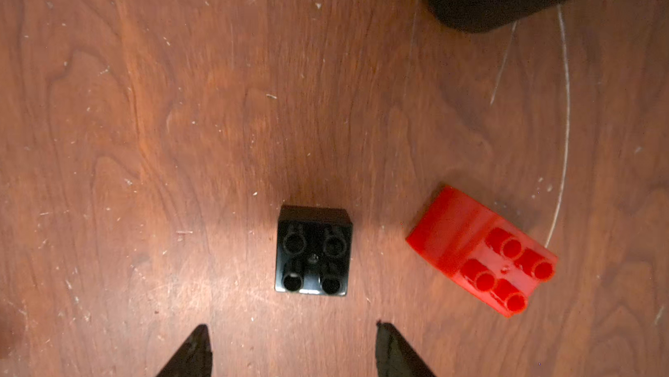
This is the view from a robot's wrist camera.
**Question:** Which has fewer pixel columns between it and the image's left edge: the red sloped brick at 479,251 or the black brick at 313,255?
**Answer:** The black brick.

**Question:** If a detector's box slid from the black brick at 313,255 onto the red sloped brick at 479,251 by mistake, did it slide right or left?
**Answer:** Right.

